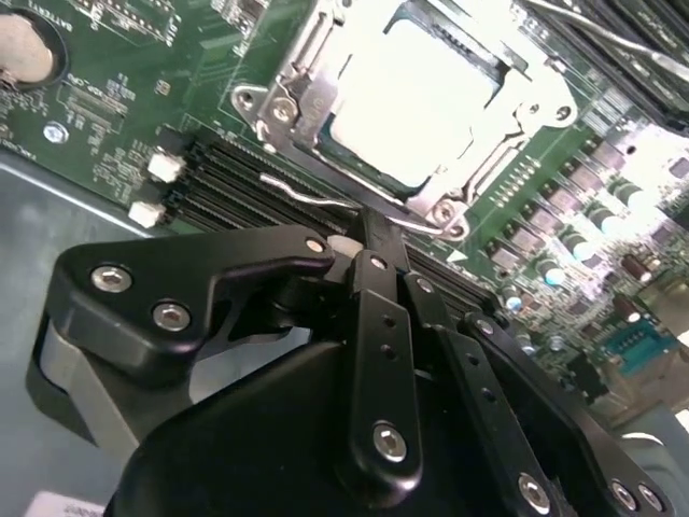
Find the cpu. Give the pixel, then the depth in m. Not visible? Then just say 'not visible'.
415,108, 0.141 metres

